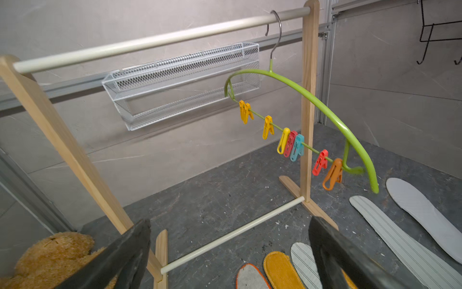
How far does the hand have to reach forward to get level with the teal clip at (297,149)? -> 8.7 inches
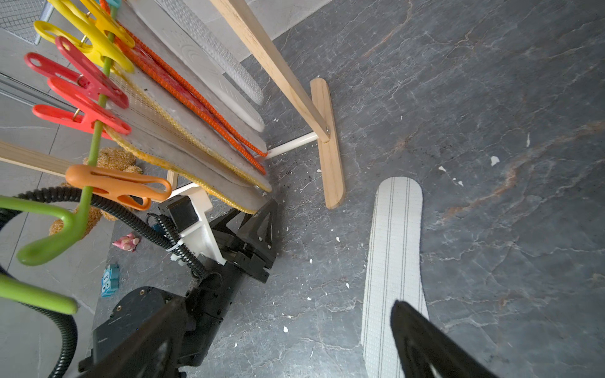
How far does the hand have to reach forward to get level with the orange clip at (114,184)? -> 2.5 inches
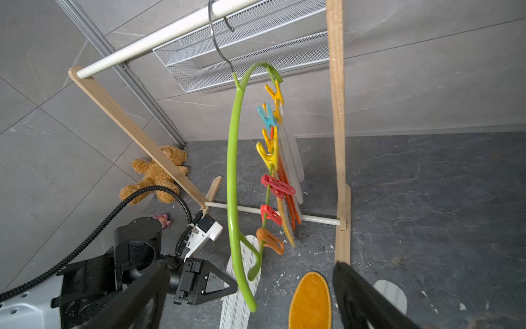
How far does the hand have to reach forward to get level with the red clip at (265,208)? -> 5.4 inches
